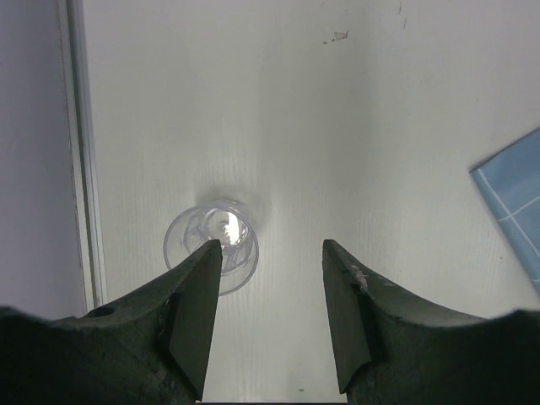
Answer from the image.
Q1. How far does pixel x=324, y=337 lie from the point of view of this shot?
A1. Depth: 15.6 in.

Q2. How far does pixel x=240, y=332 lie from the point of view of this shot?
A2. Depth: 15.5 in.

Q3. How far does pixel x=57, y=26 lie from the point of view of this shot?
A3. Depth: 14.1 in.

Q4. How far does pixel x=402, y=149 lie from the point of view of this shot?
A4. Depth: 14.2 in.

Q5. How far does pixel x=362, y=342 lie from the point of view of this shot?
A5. Depth: 3.2 in.

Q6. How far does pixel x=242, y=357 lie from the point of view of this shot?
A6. Depth: 15.7 in.

